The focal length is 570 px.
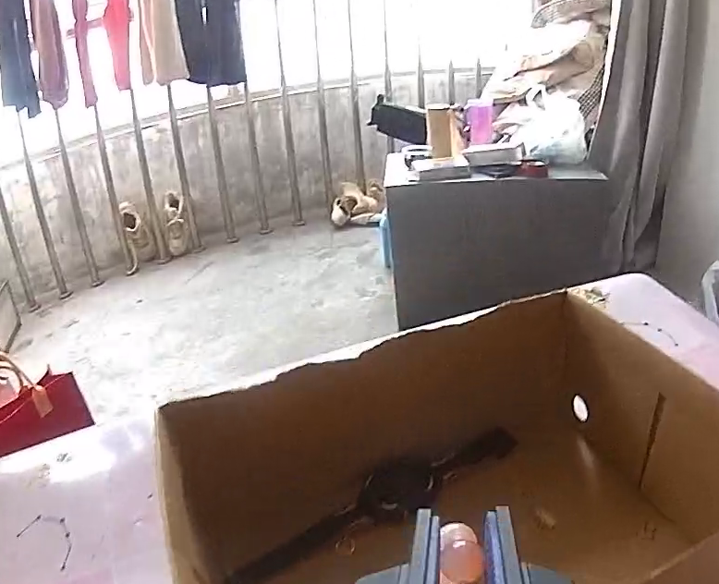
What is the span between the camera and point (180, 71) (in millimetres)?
1682

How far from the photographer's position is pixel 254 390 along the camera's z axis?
12.91 inches

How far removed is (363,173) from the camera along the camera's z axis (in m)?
2.56

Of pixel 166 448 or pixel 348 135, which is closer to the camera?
pixel 166 448

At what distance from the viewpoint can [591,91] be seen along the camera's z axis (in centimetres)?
166.5

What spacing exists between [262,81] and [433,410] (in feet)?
7.12

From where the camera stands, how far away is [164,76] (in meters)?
1.67

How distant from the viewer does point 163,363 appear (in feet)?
5.28

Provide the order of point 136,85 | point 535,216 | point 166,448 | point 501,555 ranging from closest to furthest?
point 501,555, point 166,448, point 535,216, point 136,85

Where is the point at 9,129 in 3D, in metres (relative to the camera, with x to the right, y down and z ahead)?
(-1.420, -0.707, 1.923)

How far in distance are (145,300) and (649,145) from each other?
1.79 m

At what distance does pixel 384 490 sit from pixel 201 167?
7.106ft

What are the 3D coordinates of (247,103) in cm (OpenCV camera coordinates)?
(-48.3, -79.7, 227.1)

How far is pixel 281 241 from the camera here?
2.37m

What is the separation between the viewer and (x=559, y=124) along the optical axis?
1.50 metres

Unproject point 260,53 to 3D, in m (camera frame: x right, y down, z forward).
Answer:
(-0.435, -0.997, 2.202)

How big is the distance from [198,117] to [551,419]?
215.9 cm

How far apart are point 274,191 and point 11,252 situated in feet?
3.86

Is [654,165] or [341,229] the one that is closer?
[654,165]

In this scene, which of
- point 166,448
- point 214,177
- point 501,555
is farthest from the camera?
point 214,177

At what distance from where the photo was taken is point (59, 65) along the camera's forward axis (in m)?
1.64

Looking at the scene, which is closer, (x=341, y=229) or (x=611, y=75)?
(x=611, y=75)

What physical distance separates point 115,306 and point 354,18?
1503 millimetres
